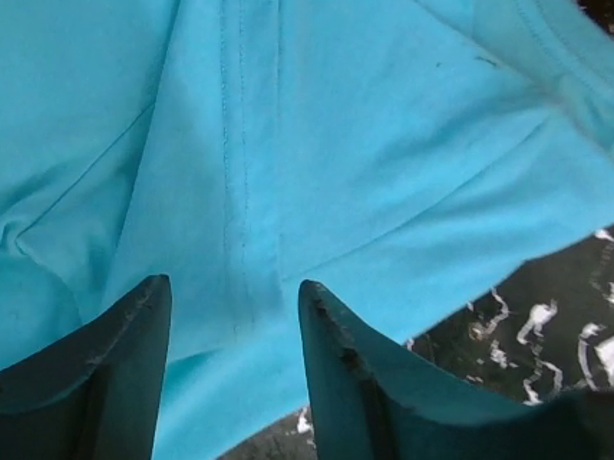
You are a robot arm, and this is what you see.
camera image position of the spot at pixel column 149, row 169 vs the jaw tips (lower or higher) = higher
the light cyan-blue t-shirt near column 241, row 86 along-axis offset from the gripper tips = 0.083 m
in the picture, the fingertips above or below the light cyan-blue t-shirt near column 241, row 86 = below
